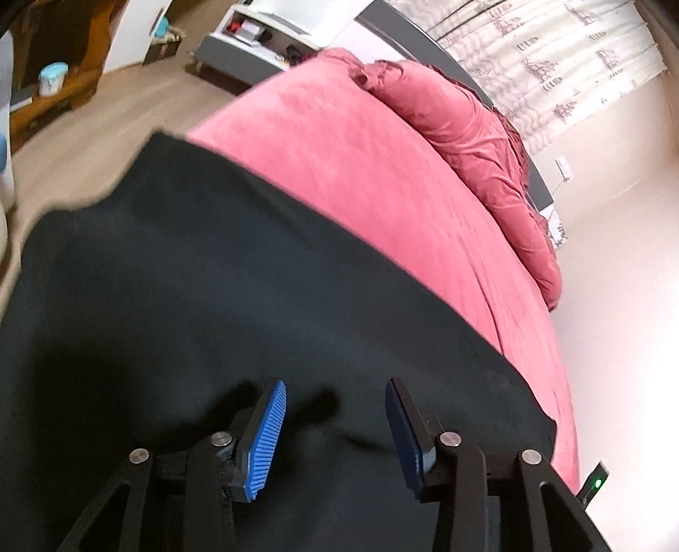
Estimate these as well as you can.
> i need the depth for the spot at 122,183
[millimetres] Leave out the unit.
163
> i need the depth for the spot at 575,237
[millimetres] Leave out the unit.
2086
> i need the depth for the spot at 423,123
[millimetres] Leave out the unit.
936
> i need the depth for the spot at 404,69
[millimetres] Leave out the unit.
832
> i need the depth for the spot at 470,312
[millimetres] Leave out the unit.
437
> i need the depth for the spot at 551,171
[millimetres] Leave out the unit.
1793
